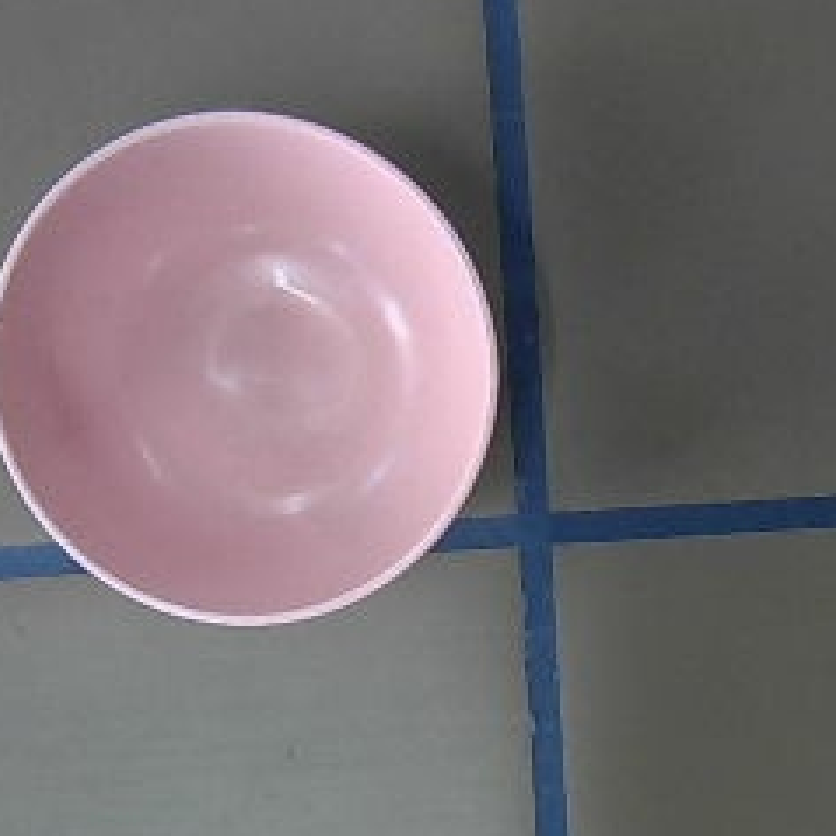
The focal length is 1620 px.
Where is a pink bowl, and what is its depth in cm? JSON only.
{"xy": [236, 330], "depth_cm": 46.9}
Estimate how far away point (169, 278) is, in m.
0.459
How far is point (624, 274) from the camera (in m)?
0.481
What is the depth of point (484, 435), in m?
0.432
